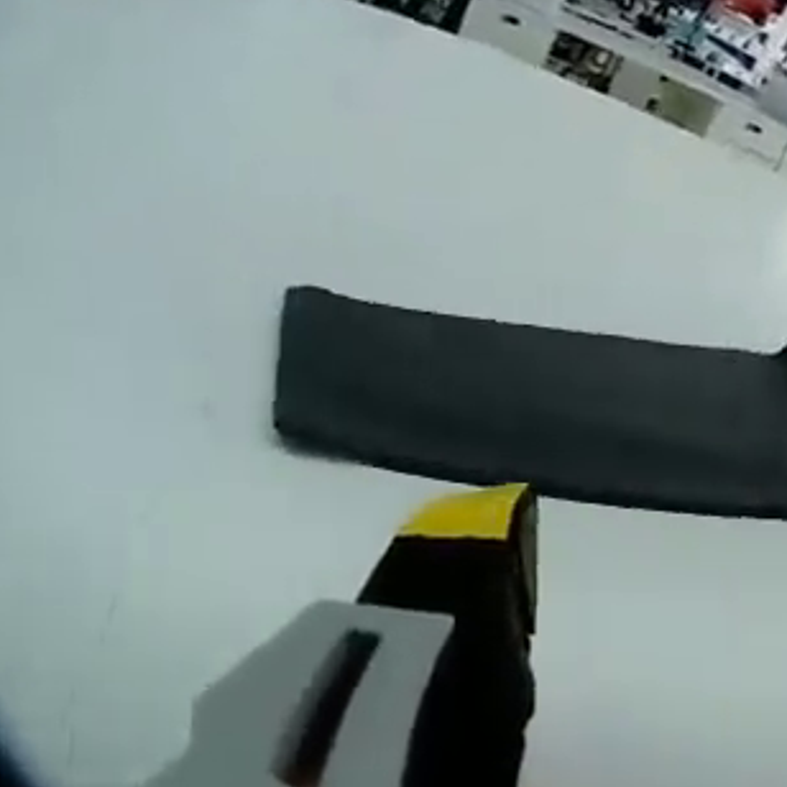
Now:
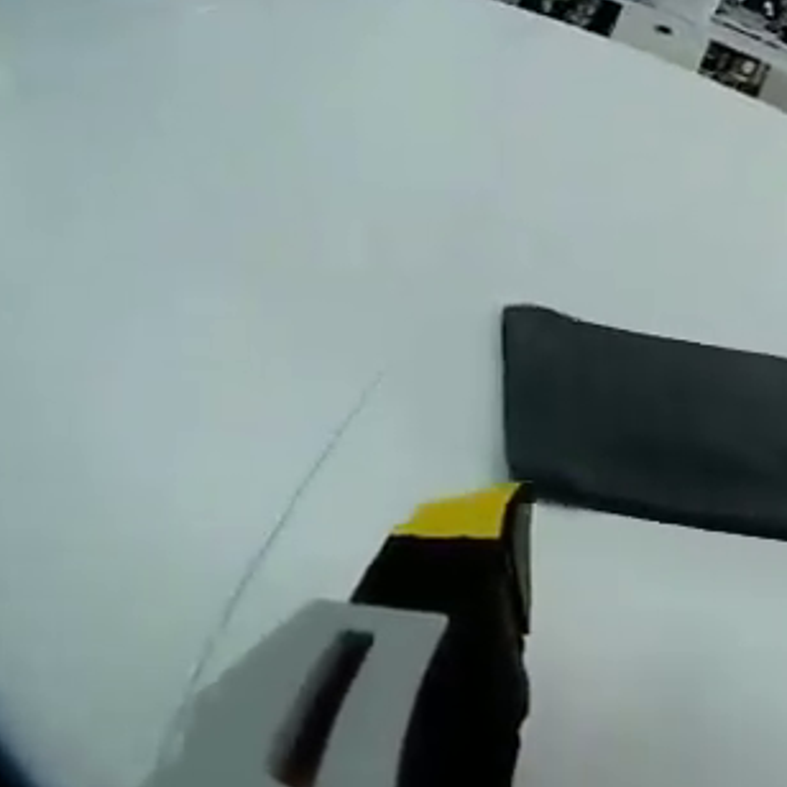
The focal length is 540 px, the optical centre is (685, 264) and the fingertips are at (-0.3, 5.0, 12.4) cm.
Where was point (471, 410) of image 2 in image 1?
[246, 386]
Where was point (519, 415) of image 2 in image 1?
[290, 387]
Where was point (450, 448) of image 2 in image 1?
[220, 422]
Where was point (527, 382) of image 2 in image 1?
[300, 357]
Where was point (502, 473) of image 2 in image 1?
[277, 442]
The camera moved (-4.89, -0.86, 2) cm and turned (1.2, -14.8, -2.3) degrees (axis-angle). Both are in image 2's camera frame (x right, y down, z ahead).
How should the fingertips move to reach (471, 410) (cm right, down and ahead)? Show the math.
In image 1: (246, 386)
Lens distortion: too large to triangulate
Depth ≈ 17.0 cm
Right of the camera ≈ -7.3 cm
Down from the camera ≈ 5.0 cm
From the fingertips = (right, down, depth) − fingertips = (-7.3, 5.0, 17.0) − (-0.3, 5.0, 12.4) = (-7.0, 0.0, 4.6) cm
Would the fingertips close on that exact spot? no
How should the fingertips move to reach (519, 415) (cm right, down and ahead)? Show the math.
In image 1: (290, 387)
Lens distortion: too large to triangulate
Depth ≈ 17.8 cm
Right of the camera ≈ -5.8 cm
Down from the camera ≈ 5.3 cm
From the fingertips = (right, down, depth) − fingertips = (-5.8, 5.3, 17.8) − (-0.3, 5.0, 12.4) = (-5.5, 0.3, 5.4) cm
Would the fingertips close on that exact spot? no
